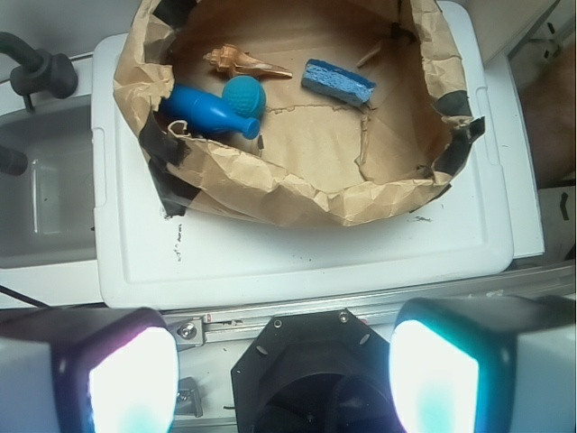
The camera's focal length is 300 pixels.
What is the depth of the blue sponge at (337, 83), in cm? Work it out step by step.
True size ≈ 6.8 cm
Edges: (304, 71), (370, 95)
Apparent size = √((370 - 304)² + (95 - 71)²) = 70 px
Distance = focal length × true size / apparent size = 300 × 6.8 / 70 = 29.1 cm
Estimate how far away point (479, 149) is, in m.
0.303
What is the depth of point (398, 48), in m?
0.288
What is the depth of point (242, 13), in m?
0.297
